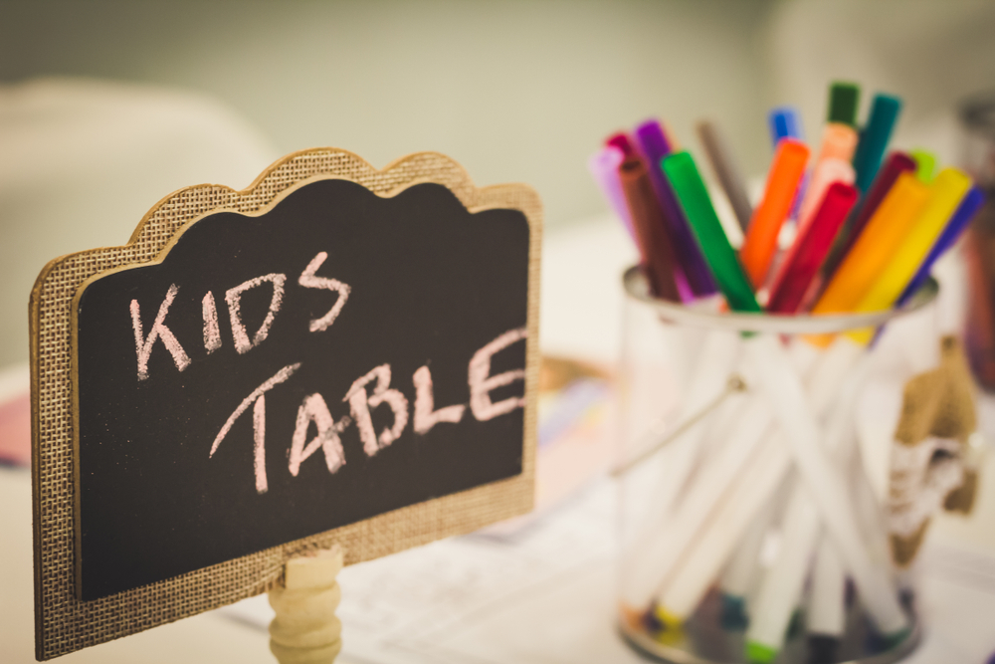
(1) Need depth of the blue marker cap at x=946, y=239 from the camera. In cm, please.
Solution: Its depth is about 36.7 cm.
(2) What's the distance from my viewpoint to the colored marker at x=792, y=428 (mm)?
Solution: It's 364 mm away.
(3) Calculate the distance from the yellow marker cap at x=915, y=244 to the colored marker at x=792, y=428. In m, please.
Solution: I'd say 0.056 m.
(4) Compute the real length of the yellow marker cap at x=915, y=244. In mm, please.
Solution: I make the yellow marker cap at x=915, y=244 about 50 mm.
